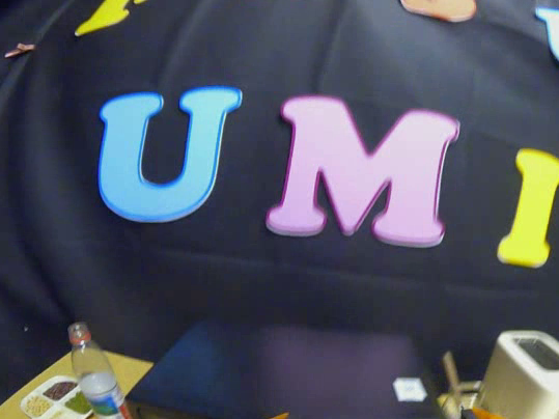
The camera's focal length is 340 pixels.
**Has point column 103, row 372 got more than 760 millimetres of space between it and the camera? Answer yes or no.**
No.

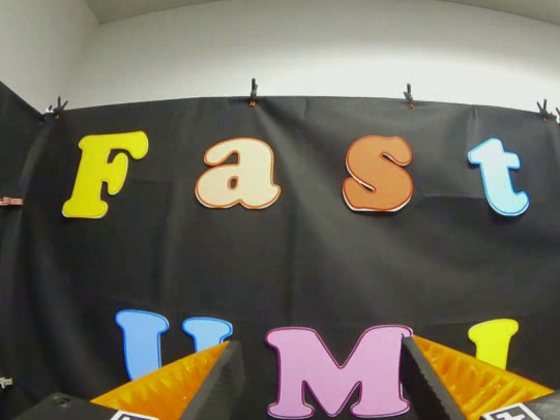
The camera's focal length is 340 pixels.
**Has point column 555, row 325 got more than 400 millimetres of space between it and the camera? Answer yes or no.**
Yes.

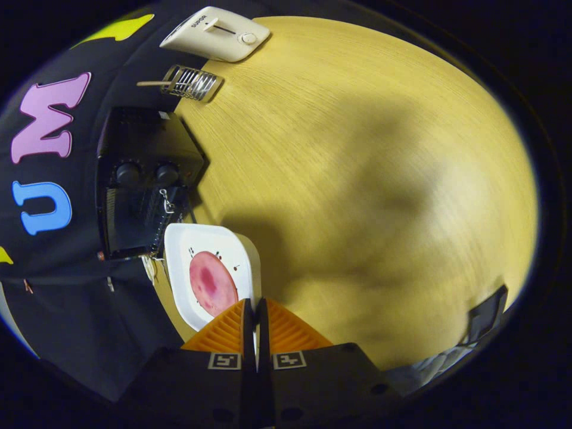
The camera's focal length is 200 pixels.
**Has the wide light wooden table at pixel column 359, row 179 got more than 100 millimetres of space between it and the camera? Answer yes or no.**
Yes.

